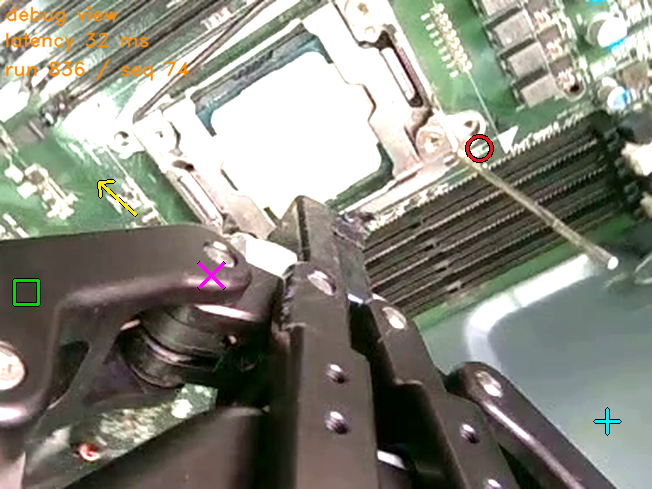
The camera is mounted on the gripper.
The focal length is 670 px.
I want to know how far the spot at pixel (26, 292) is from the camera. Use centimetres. about 7.9 centimeters
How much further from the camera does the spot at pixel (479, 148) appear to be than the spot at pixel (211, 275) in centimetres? about 11.4 centimeters
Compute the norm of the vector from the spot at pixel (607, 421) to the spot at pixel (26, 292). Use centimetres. about 16.7 centimeters
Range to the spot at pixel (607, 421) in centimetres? about 19.2 centimeters
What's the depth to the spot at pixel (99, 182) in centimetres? about 21.6 centimeters
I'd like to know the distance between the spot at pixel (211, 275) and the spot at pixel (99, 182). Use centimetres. about 12.5 centimeters
